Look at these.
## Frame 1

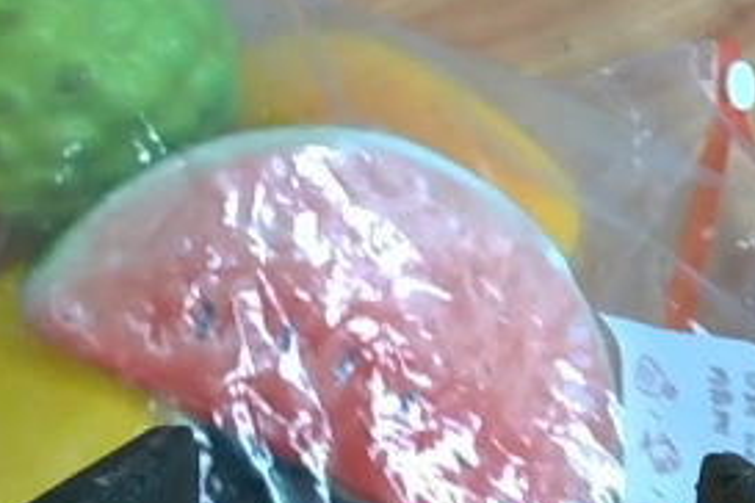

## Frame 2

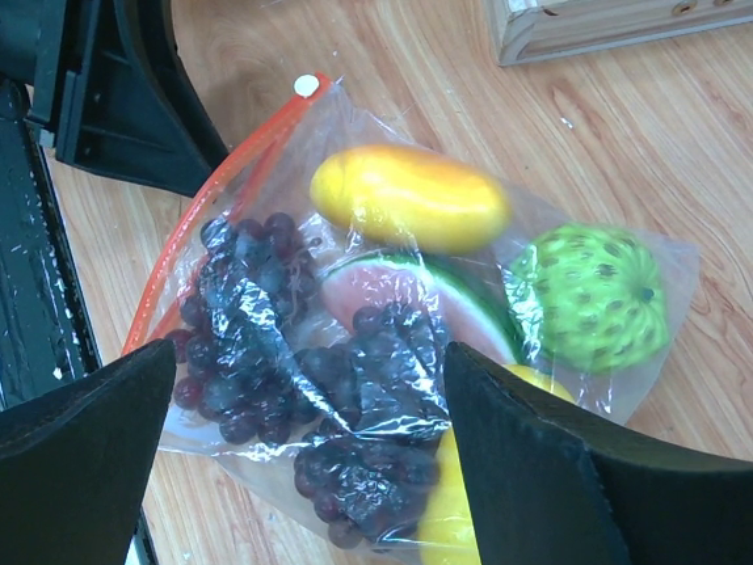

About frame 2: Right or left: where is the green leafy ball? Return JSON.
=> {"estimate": "right"}
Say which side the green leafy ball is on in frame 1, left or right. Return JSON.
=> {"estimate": "left"}
